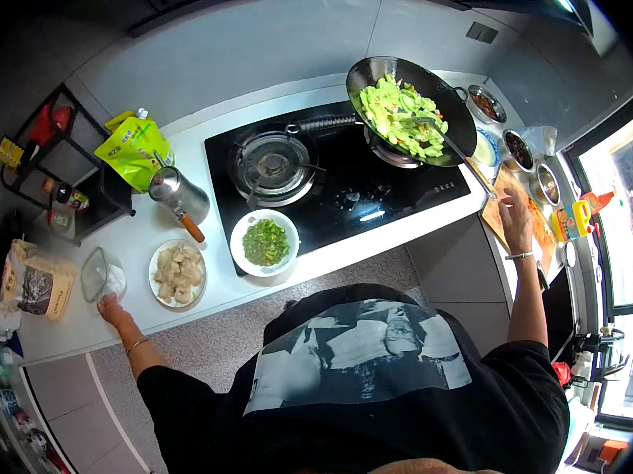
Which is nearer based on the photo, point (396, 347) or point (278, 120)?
point (396, 347)

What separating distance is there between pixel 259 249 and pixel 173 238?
246 millimetres

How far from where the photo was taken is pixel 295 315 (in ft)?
1.38

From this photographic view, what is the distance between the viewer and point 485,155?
0.70 m

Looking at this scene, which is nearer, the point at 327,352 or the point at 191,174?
the point at 327,352

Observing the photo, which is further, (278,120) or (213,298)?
(278,120)

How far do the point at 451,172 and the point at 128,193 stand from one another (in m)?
1.04

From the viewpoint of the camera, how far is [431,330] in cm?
23.4

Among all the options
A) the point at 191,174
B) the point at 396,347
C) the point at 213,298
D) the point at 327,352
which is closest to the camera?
the point at 396,347

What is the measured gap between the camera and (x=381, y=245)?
0.63 metres

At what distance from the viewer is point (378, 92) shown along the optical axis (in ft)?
1.94

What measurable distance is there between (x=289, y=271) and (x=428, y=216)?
42.1 cm

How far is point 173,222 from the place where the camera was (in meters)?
0.57

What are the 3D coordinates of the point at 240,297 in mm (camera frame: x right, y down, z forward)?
(-187, 147, 567)

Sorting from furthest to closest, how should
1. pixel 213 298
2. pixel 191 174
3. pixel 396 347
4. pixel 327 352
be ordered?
pixel 191 174
pixel 213 298
pixel 327 352
pixel 396 347

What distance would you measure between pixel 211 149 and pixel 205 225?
0.809 ft

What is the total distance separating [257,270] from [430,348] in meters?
0.40

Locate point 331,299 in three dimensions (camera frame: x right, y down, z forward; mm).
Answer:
(26, 106, 405)

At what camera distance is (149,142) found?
1.593 feet

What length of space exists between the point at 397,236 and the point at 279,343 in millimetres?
460

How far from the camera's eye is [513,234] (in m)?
0.34

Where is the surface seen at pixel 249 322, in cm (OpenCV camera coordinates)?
(-38.9, 50.0, 132.3)

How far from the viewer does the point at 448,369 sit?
0.18m
